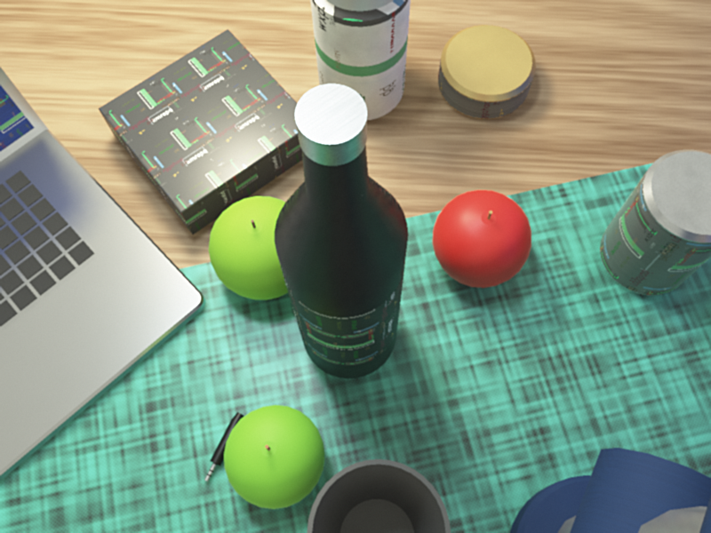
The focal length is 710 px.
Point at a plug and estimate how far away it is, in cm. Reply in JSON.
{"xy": [220, 446], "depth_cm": 53.0}
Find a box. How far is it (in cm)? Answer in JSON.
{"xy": [208, 129], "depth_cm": 60.0}
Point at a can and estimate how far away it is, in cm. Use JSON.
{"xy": [486, 71], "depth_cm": 62.8}
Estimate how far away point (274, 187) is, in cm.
62.6
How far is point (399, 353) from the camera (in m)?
0.565
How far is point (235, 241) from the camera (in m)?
0.525
